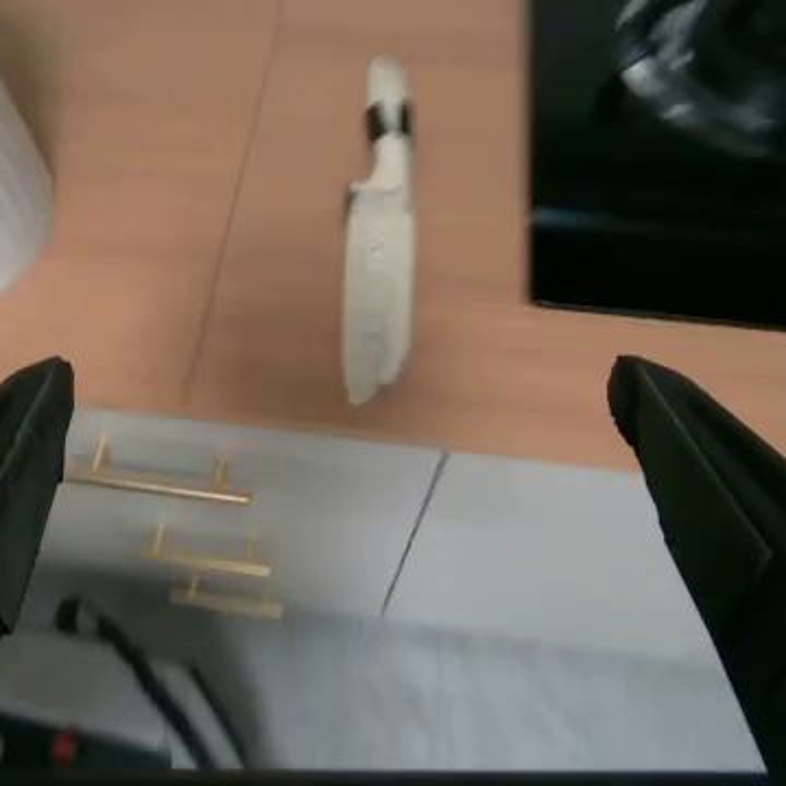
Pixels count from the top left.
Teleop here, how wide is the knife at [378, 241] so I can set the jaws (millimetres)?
44
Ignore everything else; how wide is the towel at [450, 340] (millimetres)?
Not in view
